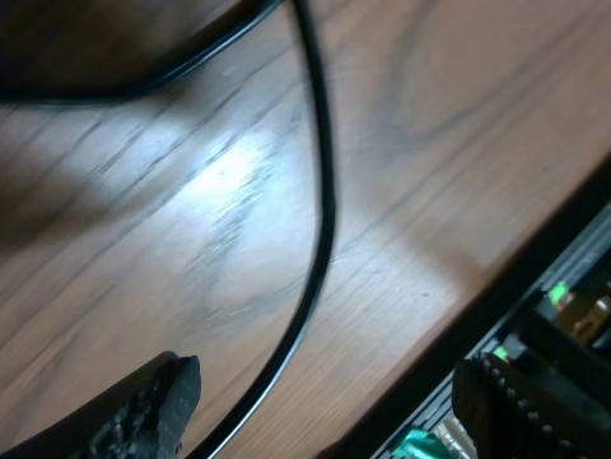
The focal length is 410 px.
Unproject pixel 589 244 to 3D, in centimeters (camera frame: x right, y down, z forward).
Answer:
(19.4, 1.0, 26.9)

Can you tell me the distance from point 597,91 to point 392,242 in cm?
14.4

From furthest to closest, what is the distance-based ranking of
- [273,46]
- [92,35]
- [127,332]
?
[127,332], [273,46], [92,35]

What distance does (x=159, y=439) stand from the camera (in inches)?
3.34

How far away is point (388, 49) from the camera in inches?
5.26

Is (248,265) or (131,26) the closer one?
(131,26)

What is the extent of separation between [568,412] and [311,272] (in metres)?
0.115

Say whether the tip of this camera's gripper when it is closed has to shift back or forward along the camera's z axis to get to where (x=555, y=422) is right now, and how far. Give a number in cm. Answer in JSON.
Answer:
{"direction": "back", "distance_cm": 3.4}

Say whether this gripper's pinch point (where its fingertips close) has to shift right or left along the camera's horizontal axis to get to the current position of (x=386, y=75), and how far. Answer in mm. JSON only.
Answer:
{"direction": "right", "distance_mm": 23}

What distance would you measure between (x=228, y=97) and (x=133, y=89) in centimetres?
2.5

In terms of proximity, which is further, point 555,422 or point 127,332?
point 127,332

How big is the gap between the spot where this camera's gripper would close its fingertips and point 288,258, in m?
0.070

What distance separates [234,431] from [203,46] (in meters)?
0.173

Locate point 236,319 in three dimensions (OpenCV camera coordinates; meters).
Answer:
(-0.027, 0.035, 0.164)

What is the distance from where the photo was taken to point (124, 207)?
0.386 feet

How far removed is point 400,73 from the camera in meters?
0.141

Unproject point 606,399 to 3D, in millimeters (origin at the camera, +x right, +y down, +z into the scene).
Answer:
(175, 99, 228)

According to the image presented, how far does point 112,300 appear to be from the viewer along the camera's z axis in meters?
0.131

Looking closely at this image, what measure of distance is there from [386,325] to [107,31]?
7.34 inches

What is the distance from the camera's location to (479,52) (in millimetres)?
154

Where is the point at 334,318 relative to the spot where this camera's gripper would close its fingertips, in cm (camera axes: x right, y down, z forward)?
(0.9, 0.8, 10.2)

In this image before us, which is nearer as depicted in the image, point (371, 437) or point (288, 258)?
point (288, 258)

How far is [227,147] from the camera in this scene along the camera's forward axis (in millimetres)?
124

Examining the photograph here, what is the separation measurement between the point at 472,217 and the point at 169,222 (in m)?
0.156

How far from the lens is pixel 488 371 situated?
84 mm

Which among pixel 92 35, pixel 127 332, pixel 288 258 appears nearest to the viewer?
pixel 92 35

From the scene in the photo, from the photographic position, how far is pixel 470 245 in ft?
0.746
